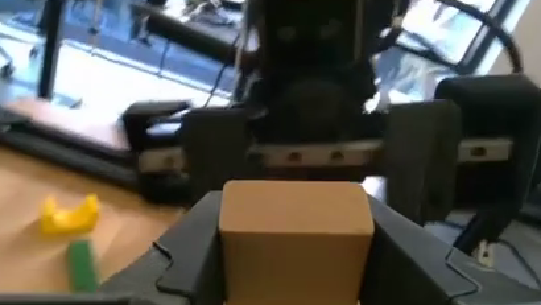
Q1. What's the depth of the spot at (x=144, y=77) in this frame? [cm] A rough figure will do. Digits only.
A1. 307

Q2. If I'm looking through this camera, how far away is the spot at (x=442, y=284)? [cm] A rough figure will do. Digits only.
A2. 6

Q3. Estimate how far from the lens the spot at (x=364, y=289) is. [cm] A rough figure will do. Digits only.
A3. 9

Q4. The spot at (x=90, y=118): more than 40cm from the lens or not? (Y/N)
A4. Y.

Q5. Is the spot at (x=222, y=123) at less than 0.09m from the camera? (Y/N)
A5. N.

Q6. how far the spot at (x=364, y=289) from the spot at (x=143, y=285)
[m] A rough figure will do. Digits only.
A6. 0.05

